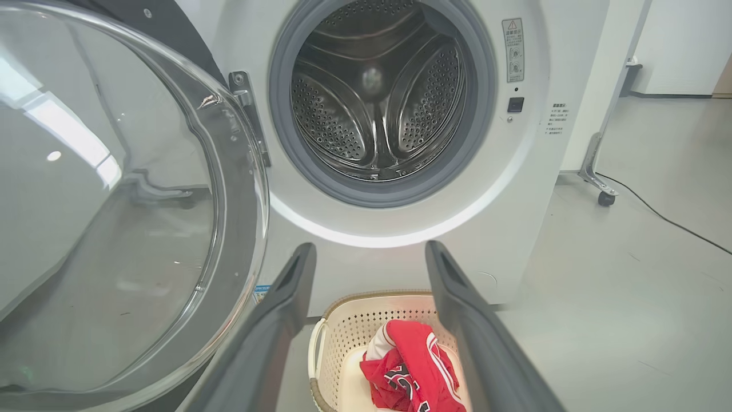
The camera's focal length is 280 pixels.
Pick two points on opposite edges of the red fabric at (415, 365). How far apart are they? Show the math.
Real size ≈ 15.0 cm
Opposite edges: (360, 365), (452, 365)
Apparent size = 452 − 360 = 92 px
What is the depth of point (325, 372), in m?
0.415
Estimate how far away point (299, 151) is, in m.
0.403
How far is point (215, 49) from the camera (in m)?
0.315
